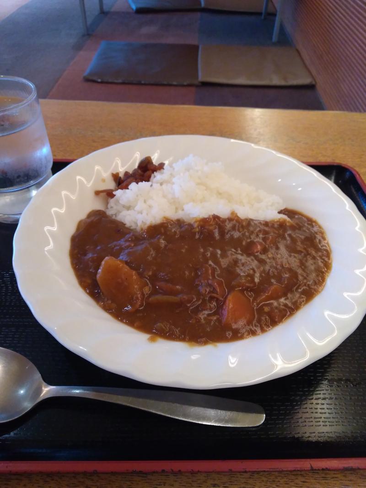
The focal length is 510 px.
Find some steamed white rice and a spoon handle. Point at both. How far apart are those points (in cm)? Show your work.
Steamed white rice: at (191, 195), depth ≈ 41.7 cm
Spoon handle: at (173, 405), depth ≈ 27.5 cm
Offset in the image plane ≈ 12.8 cm
Depth offset = 41.7 - 27.5 = 14.2 cm
Total distance = sqrt(offset in the image plane^2 + depth offset^2) = sqrt(12.8^2 + 14.2^2) = 19.1 cm
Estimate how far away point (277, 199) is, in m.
0.404
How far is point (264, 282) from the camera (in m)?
0.331
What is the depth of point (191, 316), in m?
0.311
